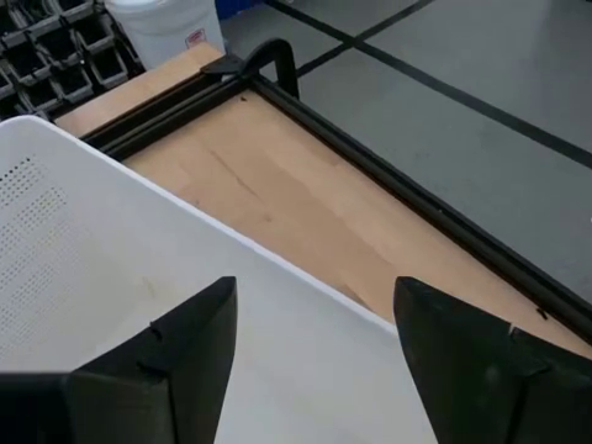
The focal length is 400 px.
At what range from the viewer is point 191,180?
20.52 inches

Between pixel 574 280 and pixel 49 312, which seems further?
pixel 574 280

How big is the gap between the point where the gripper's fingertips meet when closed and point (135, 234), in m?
0.20

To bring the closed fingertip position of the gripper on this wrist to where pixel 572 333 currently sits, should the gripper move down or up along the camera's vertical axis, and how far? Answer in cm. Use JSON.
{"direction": "down", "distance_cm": 7.6}

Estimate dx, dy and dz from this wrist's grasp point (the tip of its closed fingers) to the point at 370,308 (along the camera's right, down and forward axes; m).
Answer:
(0.066, 0.065, 0.277)

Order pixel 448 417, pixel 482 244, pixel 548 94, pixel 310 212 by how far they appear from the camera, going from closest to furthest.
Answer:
pixel 448 417 → pixel 482 244 → pixel 310 212 → pixel 548 94

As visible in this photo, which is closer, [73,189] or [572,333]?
[73,189]

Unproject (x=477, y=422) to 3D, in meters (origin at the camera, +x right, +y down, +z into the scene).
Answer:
(0.032, 0.035, 0.070)

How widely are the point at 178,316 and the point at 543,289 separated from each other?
37.2 cm

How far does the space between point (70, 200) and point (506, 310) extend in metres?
0.38

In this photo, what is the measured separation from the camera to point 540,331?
0.35 meters

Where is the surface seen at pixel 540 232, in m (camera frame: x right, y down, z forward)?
(0.839, 0.036, 1.406)

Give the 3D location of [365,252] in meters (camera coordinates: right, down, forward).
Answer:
(0.072, 0.032, 0.423)

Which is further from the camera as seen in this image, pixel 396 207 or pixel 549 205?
pixel 549 205

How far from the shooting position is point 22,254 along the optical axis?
0.900ft

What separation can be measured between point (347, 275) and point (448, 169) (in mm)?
1350

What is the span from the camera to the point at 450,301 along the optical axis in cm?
8.9

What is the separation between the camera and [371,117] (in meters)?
1.85

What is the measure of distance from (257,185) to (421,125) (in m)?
1.46

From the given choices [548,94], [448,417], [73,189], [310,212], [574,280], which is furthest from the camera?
[548,94]

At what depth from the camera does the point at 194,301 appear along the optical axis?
0.281ft

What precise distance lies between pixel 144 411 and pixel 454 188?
1640mm

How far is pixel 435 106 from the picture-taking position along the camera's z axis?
1834mm

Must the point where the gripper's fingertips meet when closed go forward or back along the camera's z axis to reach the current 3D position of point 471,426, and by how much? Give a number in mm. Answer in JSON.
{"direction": "back", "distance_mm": 37}

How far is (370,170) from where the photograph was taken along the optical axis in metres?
0.47

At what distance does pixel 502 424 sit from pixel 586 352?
0.35 m

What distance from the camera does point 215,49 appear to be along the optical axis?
689 millimetres
